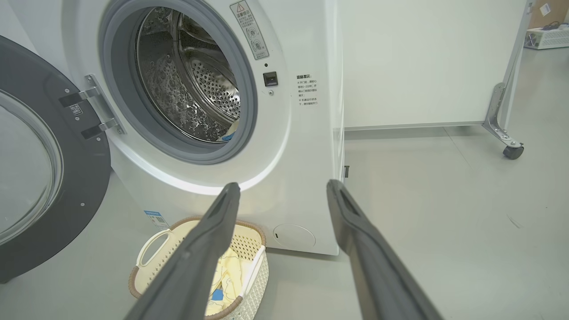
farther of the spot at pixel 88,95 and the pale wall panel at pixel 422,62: The pale wall panel at pixel 422,62.
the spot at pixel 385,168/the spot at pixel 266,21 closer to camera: The spot at pixel 266,21.
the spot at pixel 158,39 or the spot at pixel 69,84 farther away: The spot at pixel 158,39.
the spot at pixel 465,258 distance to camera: 52 cm.
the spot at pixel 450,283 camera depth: 48 cm.
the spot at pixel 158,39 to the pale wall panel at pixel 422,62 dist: 87 cm.
